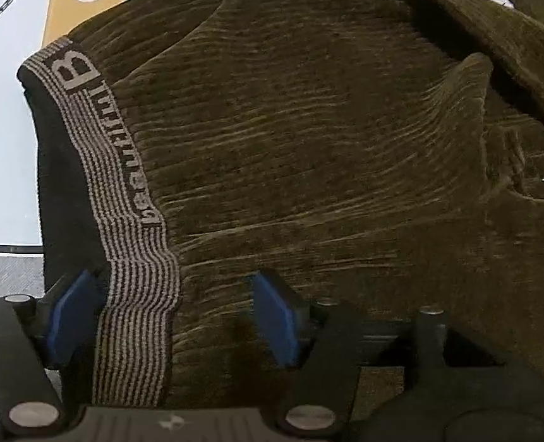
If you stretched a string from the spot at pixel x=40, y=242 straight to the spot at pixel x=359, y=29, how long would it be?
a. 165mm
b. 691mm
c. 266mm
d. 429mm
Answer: c
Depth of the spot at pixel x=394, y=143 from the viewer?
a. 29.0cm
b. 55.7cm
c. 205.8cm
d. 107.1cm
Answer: a
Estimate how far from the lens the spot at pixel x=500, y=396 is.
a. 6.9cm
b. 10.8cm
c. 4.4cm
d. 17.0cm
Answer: a
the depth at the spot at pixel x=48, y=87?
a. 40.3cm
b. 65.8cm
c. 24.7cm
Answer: c
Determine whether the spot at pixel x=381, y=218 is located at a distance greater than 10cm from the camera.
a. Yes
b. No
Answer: a
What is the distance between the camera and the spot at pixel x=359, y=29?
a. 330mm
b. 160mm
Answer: a
